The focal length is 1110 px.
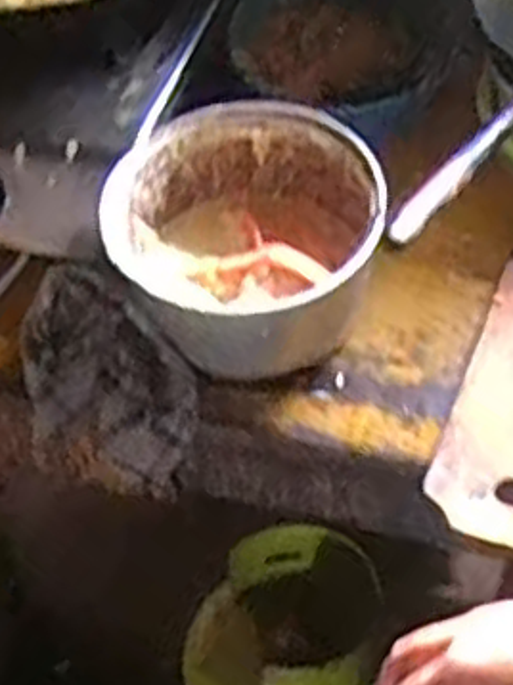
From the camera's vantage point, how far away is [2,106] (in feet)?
3.071

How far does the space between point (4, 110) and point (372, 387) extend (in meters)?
0.381

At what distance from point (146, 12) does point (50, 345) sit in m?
0.288

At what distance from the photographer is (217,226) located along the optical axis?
927 millimetres

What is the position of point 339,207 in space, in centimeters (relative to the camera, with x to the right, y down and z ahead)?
(6.9, -11.0, 93.2)

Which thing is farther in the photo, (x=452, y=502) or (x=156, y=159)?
(x=156, y=159)

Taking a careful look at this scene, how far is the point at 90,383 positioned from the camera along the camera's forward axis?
0.855 metres

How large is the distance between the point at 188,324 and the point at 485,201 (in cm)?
28.0

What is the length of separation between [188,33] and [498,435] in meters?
0.423

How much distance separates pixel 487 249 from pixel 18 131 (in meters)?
0.400

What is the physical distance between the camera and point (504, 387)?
823mm

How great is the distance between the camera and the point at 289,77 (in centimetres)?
104.1

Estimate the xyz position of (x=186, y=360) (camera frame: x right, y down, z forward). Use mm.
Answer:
(-54, 15, 855)

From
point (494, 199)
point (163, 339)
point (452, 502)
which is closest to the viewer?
point (452, 502)

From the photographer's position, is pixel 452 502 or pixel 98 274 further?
pixel 98 274

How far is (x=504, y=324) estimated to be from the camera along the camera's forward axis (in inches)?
33.76

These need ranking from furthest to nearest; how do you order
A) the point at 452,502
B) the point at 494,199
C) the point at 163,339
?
the point at 494,199 > the point at 163,339 > the point at 452,502

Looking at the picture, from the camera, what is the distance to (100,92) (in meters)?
0.922

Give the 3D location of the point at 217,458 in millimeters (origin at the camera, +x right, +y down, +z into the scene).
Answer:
(-32, 94, 894)

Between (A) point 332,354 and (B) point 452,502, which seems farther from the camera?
(A) point 332,354

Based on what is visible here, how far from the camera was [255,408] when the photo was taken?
0.852 meters

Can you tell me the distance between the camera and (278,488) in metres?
0.904

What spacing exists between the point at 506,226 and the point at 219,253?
241 mm
